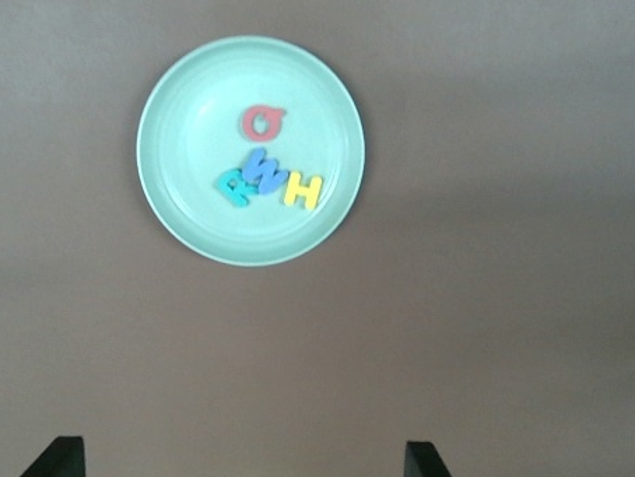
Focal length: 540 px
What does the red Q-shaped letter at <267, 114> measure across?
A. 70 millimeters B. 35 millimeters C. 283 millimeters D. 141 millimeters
B. 35 millimeters
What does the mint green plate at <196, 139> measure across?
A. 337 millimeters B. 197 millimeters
B. 197 millimeters
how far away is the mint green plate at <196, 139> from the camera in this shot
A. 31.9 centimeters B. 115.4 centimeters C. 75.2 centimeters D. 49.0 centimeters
D. 49.0 centimeters
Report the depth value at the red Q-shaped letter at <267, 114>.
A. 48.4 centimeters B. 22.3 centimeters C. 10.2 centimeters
A. 48.4 centimeters
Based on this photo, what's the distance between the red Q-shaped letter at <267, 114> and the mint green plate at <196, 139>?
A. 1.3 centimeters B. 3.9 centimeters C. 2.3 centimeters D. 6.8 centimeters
D. 6.8 centimeters
